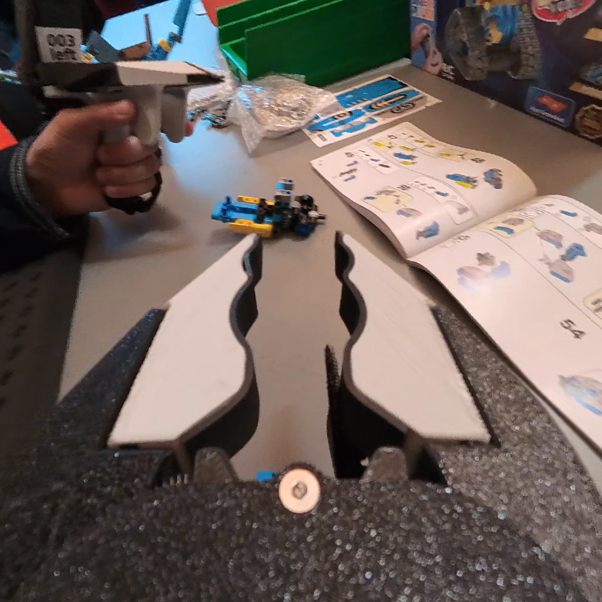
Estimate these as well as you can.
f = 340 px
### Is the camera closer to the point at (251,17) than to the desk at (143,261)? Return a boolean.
False

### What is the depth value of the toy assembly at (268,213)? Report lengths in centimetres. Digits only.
30.8

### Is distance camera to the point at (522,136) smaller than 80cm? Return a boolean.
True

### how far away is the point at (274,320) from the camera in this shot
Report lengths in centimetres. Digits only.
25.8

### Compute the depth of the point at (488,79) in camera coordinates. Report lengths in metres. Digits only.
0.374

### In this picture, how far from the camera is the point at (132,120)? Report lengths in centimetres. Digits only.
26.6

